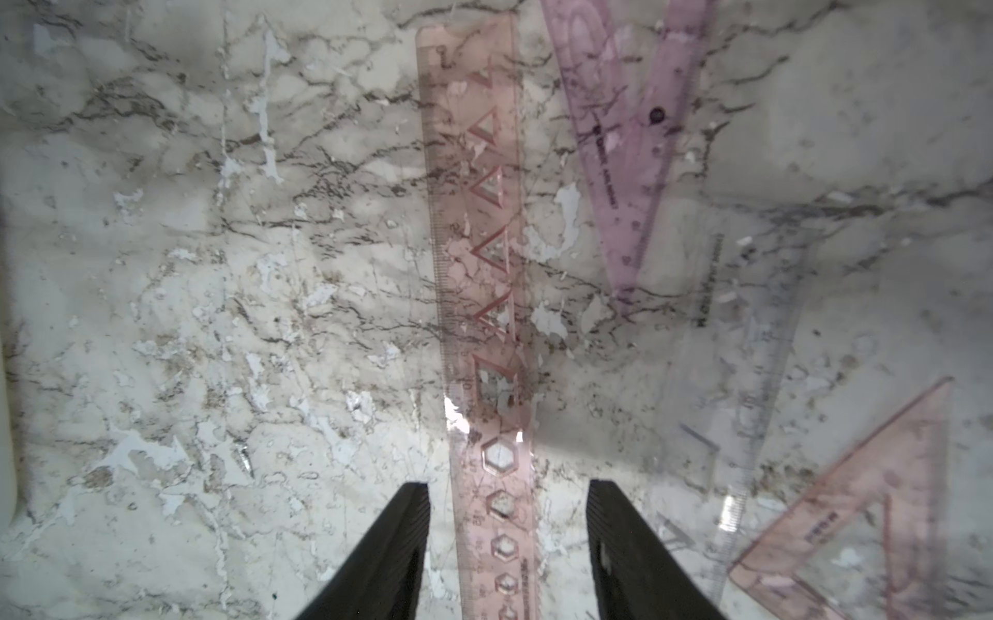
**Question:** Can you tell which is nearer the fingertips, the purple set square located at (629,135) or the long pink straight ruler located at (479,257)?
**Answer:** My pick is the long pink straight ruler.

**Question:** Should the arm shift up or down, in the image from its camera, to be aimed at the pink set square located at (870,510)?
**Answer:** Down, in its own frame.

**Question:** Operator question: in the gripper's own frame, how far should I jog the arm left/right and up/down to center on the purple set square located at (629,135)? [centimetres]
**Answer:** The sideways and vertical offset from the gripper's axis to the purple set square located at (629,135) is 3.7 centimeters to the right and 8.4 centimeters up.

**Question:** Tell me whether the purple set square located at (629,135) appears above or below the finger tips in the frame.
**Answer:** The purple set square located at (629,135) appears above the finger tips in the frame.

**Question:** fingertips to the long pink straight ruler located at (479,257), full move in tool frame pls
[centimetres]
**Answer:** In the end effector's own frame, reaching the long pink straight ruler located at (479,257) takes a move of 0.7 centimeters to the left, 5.1 centimeters up and 4.7 centimeters forward.

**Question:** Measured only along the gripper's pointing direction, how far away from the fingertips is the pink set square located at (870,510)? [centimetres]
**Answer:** The pink set square located at (870,510) is 0.9 centimeters ahead.

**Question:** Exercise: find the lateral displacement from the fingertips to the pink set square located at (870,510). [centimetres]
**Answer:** Estimate: 11.6 centimeters to the right.

